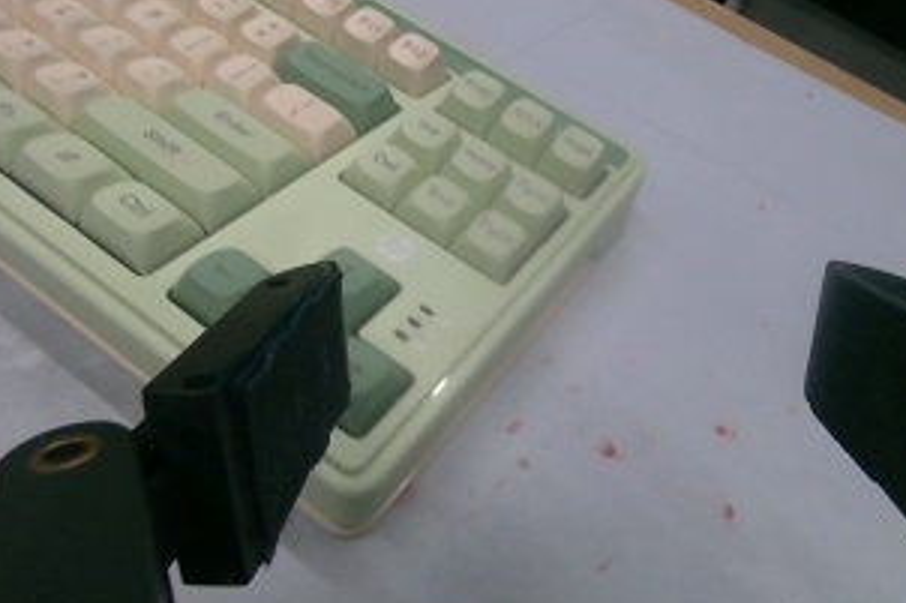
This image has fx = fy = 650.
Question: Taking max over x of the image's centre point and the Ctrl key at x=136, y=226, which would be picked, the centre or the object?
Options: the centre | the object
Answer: the centre

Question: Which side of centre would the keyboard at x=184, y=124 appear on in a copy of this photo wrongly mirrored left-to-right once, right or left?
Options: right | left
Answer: right

